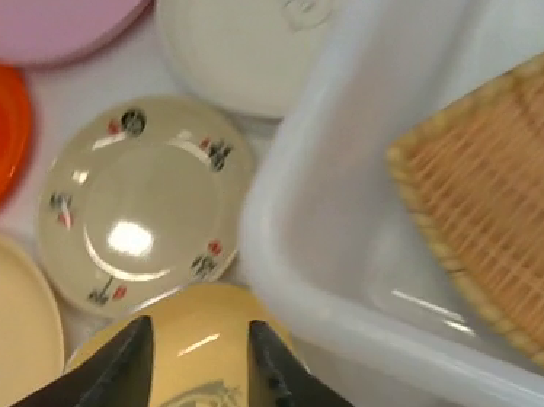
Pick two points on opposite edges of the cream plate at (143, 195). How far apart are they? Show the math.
Real size ≈ 15.2 cm
Edges: (40, 241), (253, 158)
Apparent size = √((253 - 40)² + (241 - 158)²) = 229 px
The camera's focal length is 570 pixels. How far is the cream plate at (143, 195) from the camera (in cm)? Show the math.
Depth = focal length × real size / apparent size = 570 × 15.2 / 229 = 37.8 cm
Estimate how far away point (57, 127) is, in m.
0.418
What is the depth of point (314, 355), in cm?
32.3
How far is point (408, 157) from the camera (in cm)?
29.2
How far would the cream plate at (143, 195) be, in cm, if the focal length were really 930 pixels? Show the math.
Depth = focal length × real size / apparent size = 930 × 15.2 / 229 = 61.7 cm
